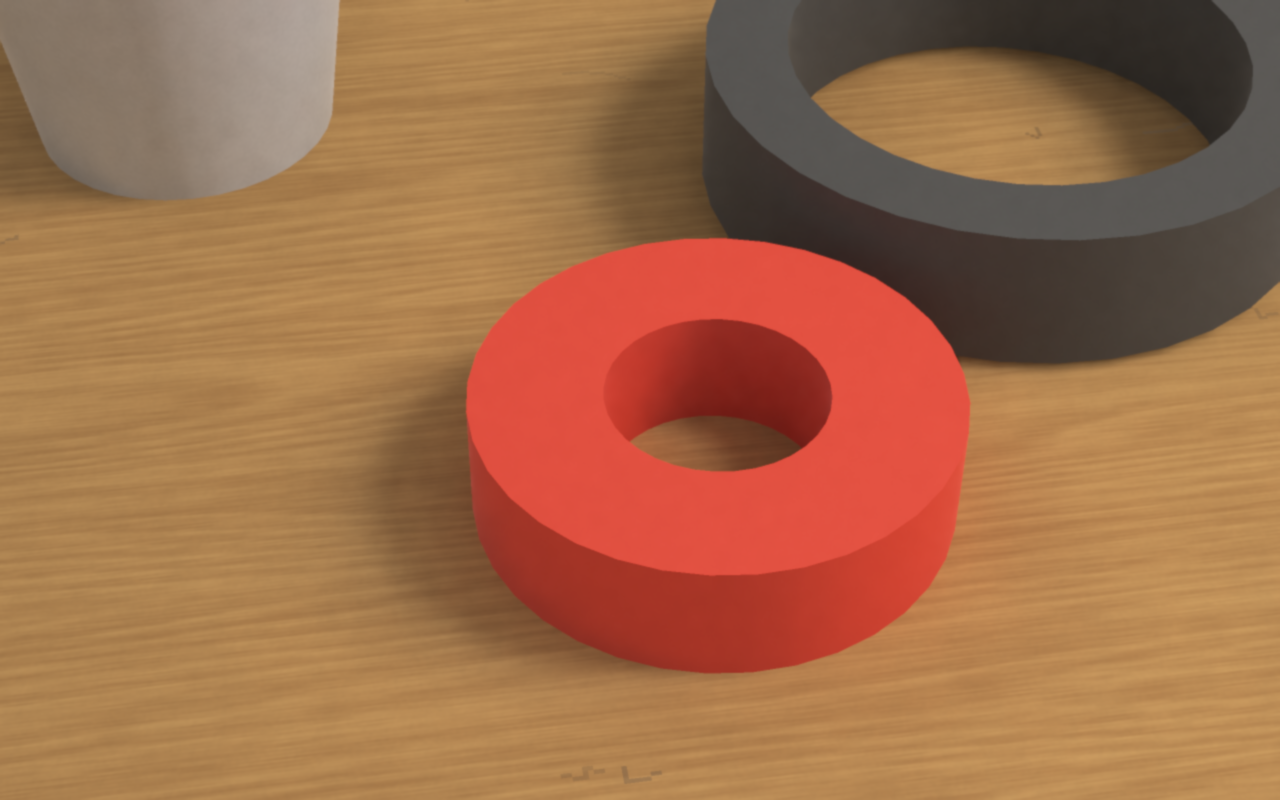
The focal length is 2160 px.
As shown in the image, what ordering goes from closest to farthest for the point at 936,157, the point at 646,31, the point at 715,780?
the point at 715,780
the point at 936,157
the point at 646,31

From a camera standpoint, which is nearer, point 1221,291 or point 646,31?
point 1221,291

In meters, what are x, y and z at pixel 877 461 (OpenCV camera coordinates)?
(0.032, 0.008, 0.291)

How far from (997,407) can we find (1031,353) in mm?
11

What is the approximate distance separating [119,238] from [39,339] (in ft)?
0.089

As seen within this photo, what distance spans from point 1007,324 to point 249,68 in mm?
128

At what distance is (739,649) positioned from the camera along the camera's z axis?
285 millimetres

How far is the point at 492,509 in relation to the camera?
11.57 inches

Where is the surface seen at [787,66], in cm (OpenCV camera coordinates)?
(2.4, -5.4, 35.2)

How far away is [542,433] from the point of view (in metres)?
0.295

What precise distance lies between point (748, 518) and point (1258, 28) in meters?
0.141

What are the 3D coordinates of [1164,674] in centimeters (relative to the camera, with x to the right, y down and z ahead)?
(7.0, 3.7, 28.9)

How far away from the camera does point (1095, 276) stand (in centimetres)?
32.3

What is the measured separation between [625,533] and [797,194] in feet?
0.249

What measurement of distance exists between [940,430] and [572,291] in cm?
5.9

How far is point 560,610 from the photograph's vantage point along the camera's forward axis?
0.955ft

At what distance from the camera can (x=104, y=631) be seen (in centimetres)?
29.4

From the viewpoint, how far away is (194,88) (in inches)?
13.72

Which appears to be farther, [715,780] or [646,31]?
[646,31]

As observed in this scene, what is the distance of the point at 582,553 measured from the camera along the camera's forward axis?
0.920ft

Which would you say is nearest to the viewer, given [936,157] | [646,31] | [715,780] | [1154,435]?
[715,780]

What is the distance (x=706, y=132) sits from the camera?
0.361m
